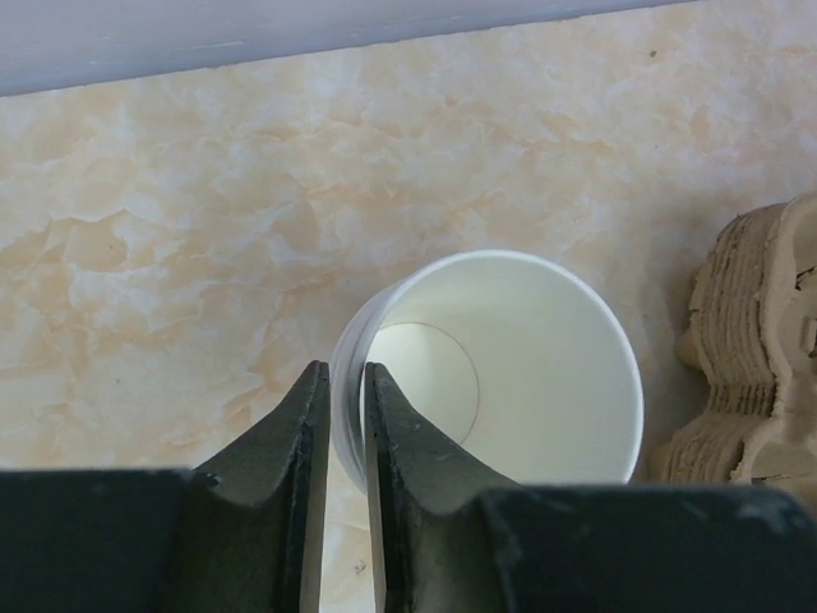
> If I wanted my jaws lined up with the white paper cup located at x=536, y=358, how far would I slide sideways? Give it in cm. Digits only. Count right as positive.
6.5
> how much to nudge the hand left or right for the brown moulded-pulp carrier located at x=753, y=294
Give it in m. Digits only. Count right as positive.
0.184
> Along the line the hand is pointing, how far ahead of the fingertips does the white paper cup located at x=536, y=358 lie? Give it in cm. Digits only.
2.7
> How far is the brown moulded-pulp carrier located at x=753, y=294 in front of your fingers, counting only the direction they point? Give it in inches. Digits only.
3.2
